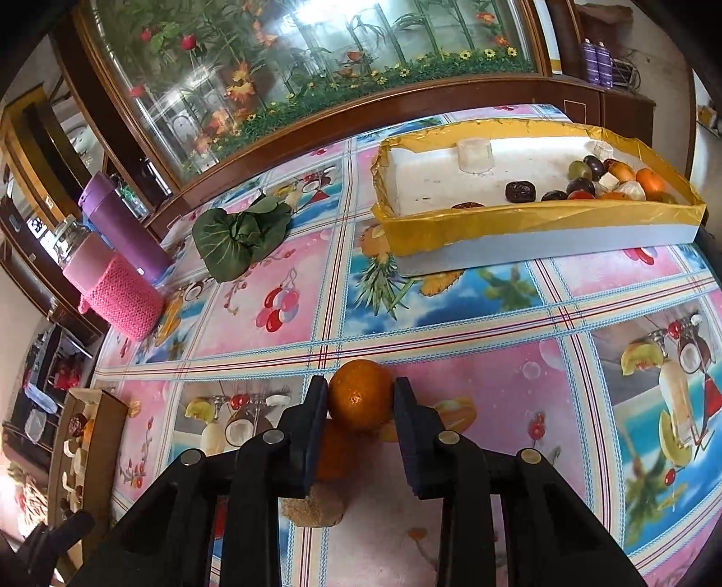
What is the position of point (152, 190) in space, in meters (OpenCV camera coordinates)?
(-1.156, -0.685, 1.139)

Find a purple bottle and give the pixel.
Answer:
[121, 225]

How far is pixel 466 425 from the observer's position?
11.5 centimetres

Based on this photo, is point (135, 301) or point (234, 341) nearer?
point (234, 341)

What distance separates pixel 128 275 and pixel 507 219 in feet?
1.223

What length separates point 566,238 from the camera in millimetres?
130

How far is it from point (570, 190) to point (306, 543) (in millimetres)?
298

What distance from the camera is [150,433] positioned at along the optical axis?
0.593ft

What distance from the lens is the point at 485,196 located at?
0.210 m

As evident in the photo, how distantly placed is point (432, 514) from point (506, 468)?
5.2cm

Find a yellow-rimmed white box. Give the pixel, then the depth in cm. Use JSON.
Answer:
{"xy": [533, 225], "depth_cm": 12.6}

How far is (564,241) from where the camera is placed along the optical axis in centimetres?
13.2

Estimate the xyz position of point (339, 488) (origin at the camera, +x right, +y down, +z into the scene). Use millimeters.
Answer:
(-9, 87, 116)

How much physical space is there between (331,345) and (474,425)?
0.095m

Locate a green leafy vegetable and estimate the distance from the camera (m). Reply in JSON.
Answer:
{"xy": [238, 239], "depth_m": 0.266}

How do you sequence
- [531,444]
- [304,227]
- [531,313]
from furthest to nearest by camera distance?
[304,227] > [531,313] > [531,444]

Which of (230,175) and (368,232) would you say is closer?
(368,232)

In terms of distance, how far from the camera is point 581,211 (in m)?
0.109

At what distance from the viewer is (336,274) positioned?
0.210 metres

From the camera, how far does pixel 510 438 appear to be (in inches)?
4.05

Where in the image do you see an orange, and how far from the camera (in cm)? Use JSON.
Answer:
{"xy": [359, 399], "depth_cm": 11.2}
